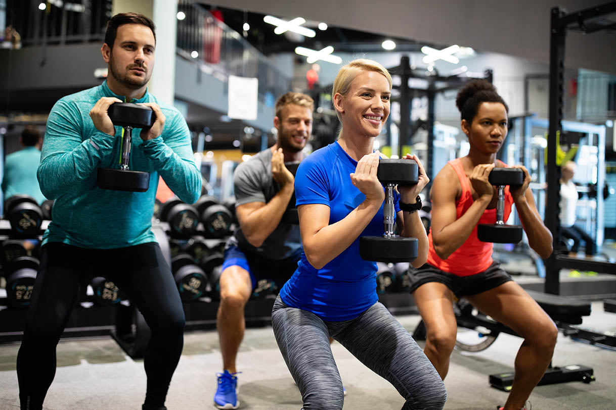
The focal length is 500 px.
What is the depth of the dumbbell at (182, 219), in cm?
386.5
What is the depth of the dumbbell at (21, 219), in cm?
342.6
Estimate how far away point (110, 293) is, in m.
3.295
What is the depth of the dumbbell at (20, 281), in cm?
324.4
